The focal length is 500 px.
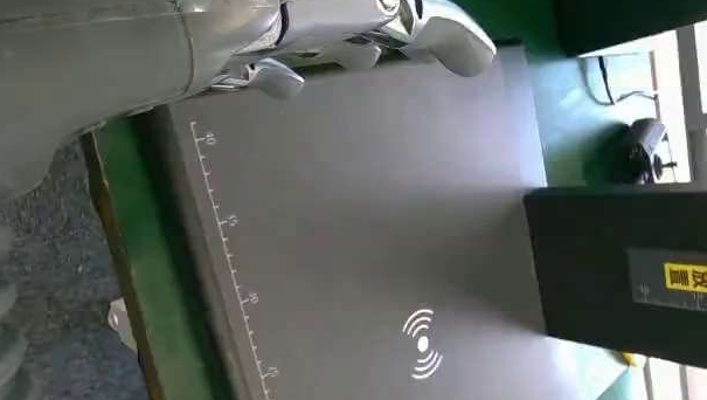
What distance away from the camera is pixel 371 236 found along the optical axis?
0.369 m

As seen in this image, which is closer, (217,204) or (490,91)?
(217,204)

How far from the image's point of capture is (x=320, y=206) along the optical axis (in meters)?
0.344

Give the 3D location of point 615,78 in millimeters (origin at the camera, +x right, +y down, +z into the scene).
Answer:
(374, -173, 699)

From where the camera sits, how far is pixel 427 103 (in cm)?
41.3

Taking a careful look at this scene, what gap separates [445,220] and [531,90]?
188 mm

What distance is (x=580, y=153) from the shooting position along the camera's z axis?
0.623m

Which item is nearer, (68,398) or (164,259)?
(164,259)

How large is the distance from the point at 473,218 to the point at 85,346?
812 mm

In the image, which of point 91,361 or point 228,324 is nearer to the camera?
point 228,324

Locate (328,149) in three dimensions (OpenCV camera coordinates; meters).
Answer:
(-0.017, -0.035, 0.350)

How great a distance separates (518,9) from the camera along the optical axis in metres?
0.553

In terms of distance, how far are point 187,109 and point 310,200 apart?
0.320 feet

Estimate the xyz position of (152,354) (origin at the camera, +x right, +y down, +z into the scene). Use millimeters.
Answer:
(-121, 93, 304)

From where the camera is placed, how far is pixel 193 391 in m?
0.315

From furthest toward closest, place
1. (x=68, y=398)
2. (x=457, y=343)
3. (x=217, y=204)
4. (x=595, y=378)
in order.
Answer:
(x=68, y=398) > (x=595, y=378) > (x=457, y=343) > (x=217, y=204)

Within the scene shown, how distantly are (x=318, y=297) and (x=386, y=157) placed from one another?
0.118 meters

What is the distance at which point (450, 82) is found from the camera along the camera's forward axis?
1.420 ft

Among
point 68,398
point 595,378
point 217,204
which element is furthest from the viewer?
point 68,398

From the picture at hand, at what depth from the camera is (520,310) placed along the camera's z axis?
0.482 meters

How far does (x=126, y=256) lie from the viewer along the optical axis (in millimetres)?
299

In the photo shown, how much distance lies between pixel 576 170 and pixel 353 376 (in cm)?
41.5

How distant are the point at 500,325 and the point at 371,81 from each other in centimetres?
25.6
